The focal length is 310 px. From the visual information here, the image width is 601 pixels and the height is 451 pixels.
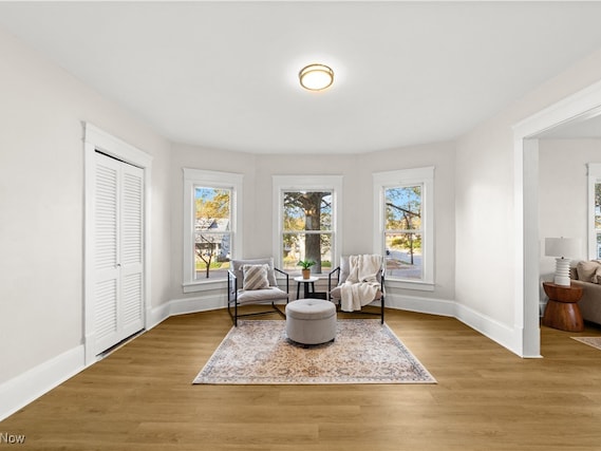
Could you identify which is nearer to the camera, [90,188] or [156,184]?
[90,188]

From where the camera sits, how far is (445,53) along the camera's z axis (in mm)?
2289

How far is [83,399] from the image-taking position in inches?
90.5

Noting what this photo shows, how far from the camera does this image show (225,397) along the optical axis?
7.60 feet

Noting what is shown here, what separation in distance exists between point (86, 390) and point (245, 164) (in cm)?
368

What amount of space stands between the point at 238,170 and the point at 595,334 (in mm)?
5258

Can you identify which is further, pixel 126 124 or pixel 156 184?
pixel 156 184

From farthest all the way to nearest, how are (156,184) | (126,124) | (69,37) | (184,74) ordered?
1. (156,184)
2. (126,124)
3. (184,74)
4. (69,37)

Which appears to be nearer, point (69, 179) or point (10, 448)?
point (10, 448)

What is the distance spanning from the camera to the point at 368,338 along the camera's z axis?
11.6ft

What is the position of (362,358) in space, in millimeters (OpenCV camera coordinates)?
(606, 1290, 2975)

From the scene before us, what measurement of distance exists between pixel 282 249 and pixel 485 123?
343cm

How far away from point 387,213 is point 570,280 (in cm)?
262

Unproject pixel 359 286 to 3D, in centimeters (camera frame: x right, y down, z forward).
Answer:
(82, 85, 424)

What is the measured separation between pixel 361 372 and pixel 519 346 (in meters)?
1.70

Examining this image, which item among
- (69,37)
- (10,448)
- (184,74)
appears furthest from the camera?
(184,74)

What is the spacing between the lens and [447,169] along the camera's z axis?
453cm

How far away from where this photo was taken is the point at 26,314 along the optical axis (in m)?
2.27

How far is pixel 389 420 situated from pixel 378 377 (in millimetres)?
576

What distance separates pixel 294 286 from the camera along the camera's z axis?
5.19m

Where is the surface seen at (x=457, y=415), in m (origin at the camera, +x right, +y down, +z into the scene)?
(1.07, 1.29, 2.07)

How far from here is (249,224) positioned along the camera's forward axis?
521 cm

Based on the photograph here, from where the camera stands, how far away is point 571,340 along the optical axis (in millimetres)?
3423
